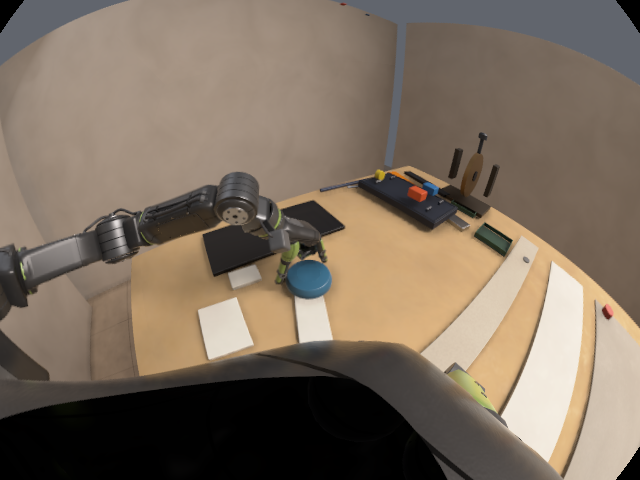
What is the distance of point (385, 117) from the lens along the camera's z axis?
2.092 metres

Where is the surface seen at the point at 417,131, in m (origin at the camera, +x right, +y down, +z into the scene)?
(0.949, -1.056, 1.925)

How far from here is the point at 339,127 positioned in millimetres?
1853

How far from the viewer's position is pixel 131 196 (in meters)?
1.129

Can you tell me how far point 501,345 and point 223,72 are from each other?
1778 millimetres

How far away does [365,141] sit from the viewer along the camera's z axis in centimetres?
212.0

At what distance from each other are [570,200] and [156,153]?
2.885 meters

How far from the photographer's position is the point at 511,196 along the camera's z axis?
1.390 meters

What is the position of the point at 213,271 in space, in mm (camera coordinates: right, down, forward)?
(-251, 74, 498)

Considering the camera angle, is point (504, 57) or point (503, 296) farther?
point (504, 57)

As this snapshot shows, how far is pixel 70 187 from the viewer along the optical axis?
0.790m

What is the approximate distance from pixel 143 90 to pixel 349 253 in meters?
1.446

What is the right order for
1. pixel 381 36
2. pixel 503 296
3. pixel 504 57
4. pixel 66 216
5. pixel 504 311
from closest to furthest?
pixel 504 311
pixel 503 296
pixel 66 216
pixel 504 57
pixel 381 36

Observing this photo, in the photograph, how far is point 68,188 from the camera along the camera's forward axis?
782 mm

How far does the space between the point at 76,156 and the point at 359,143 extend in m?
2.327

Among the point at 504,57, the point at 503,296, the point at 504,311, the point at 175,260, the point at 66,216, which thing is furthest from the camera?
the point at 504,57

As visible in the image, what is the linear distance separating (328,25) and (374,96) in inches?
32.95

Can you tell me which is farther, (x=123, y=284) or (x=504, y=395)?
(x=123, y=284)

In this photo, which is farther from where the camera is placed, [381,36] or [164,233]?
[381,36]

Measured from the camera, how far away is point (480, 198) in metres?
1.650

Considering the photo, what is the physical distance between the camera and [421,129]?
187.9cm

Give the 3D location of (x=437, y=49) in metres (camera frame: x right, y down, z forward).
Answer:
(1.027, -1.665, 1.326)

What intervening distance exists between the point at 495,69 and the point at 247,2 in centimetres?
183.0
